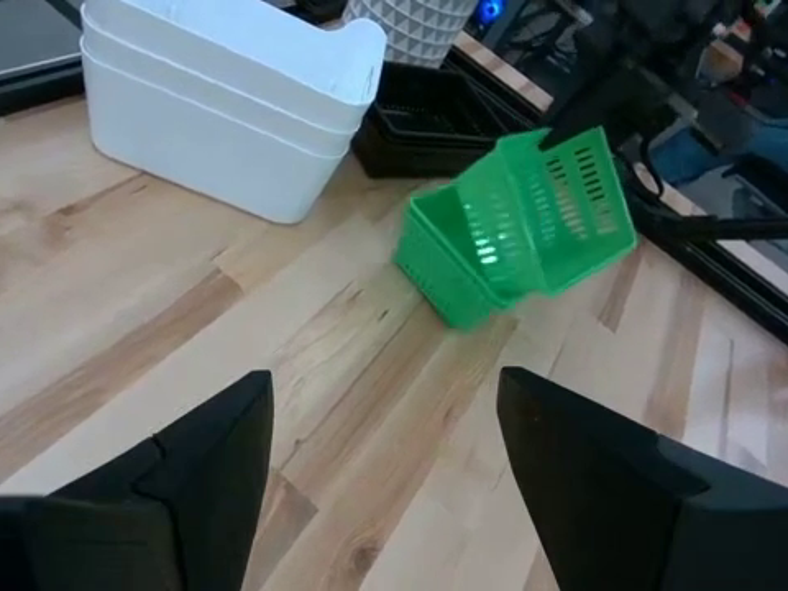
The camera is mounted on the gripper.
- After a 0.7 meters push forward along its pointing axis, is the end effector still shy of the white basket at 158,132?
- no
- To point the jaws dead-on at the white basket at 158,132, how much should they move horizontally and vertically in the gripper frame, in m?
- To line the gripper up with the white basket at 158,132 in its own frame, it should move 0.138 meters left and 0.040 meters up.
